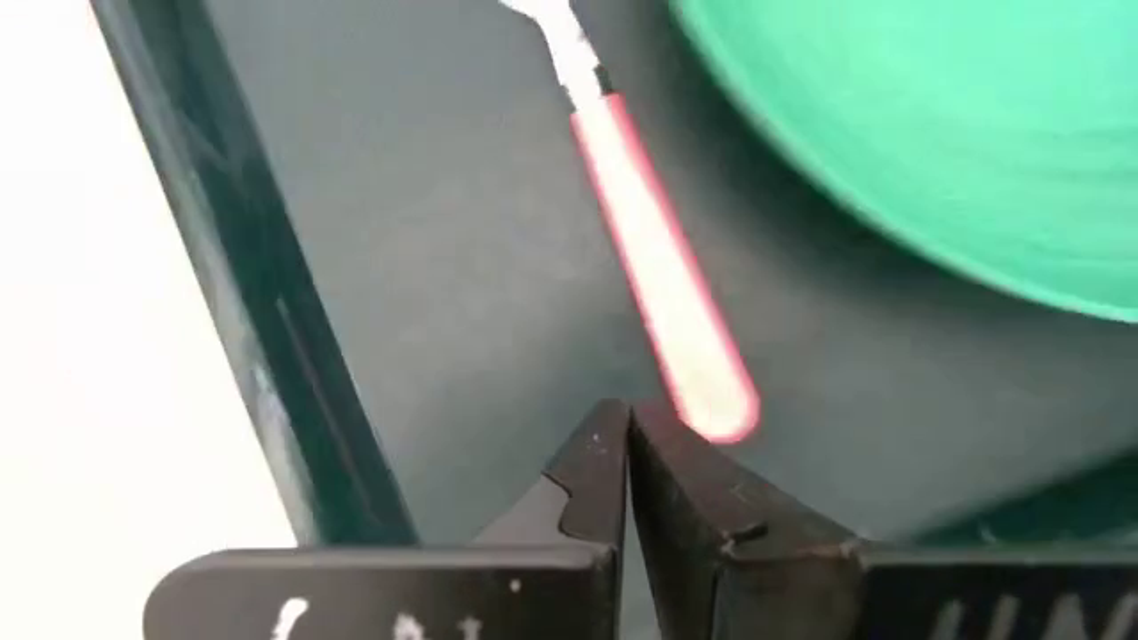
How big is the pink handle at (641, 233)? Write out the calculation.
Physical size ≈ 10.1 cm
Edge pixels: (584, 105), (734, 439)
Apparent size = √((734 − 584)² + (439 − 105)²) = 366 px
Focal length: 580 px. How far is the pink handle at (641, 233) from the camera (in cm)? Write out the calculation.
Distance = focal length × physical size ÷ apparent size = 580 × 10.1 ÷ 366 = 16.0 cm
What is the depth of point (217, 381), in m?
0.165
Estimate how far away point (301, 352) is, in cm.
15.4
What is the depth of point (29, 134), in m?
0.168
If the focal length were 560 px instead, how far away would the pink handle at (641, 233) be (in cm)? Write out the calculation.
Distance = focal length × physical size ÷ apparent size = 560 × 10.1 ÷ 366 = 15.5 cm
